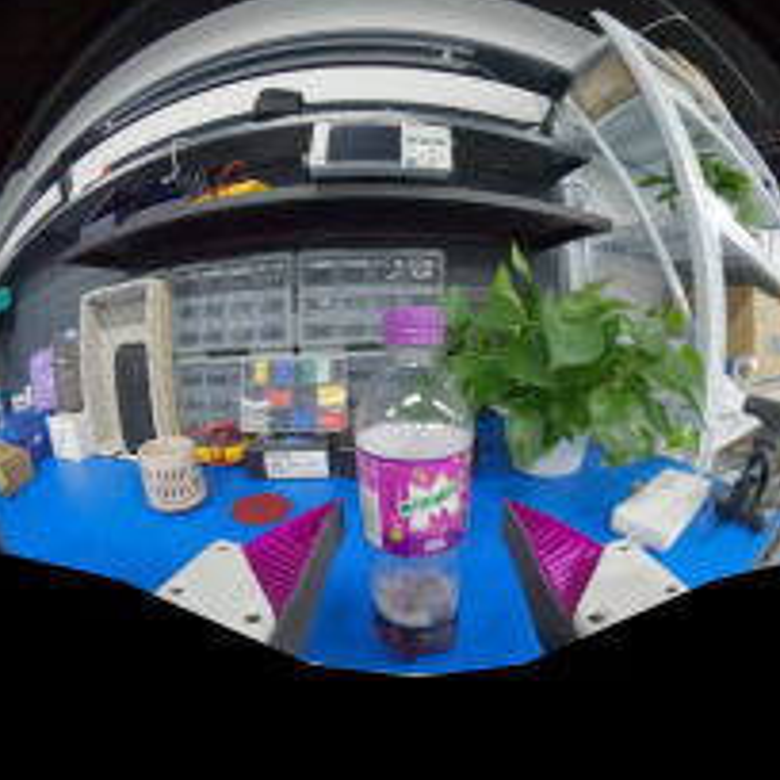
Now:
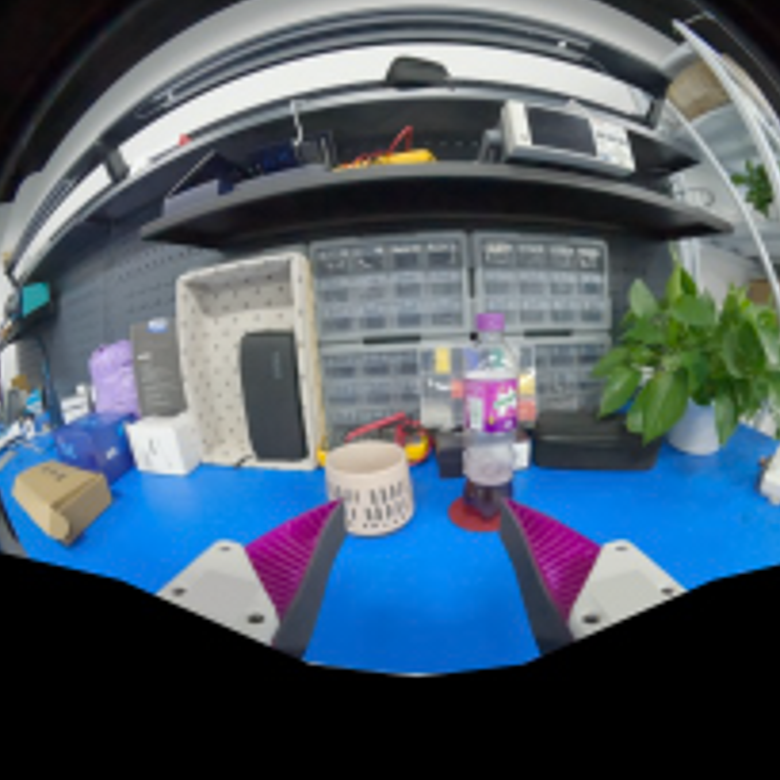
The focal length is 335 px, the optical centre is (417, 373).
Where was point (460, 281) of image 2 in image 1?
[283, 298]
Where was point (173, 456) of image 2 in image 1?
[73, 445]
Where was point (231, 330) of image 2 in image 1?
[116, 342]
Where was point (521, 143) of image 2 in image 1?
[316, 162]
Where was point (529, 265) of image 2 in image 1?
[352, 280]
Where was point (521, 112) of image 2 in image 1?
[325, 132]
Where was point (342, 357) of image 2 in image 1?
[190, 367]
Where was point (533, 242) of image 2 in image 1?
[357, 257]
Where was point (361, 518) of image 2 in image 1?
[154, 494]
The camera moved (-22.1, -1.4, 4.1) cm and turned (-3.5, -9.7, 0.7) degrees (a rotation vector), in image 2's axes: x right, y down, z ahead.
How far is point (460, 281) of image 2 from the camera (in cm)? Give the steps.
Same point in image 1: (283, 298)
Lens distortion: too large to triangulate
Depth by eye: about 55.4 cm
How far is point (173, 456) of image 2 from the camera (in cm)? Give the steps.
Same point in image 1: (73, 445)
Lens distortion: too large to triangulate
Depth by eye: about 46.4 cm
